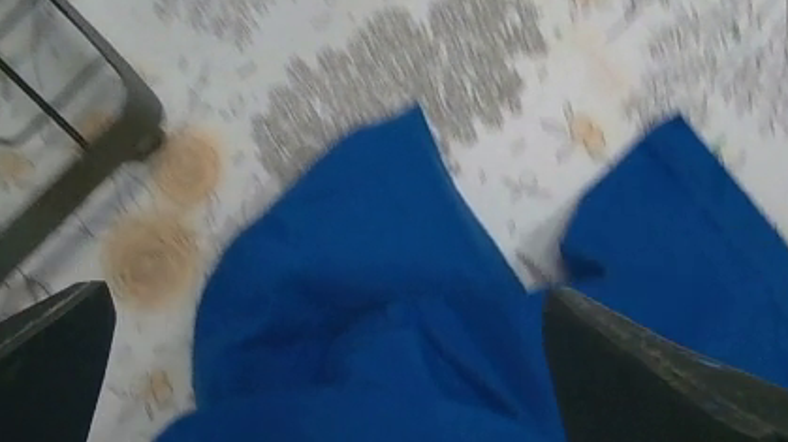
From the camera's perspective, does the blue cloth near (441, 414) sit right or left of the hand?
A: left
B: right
B
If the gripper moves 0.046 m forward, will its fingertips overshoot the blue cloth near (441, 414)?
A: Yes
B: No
A
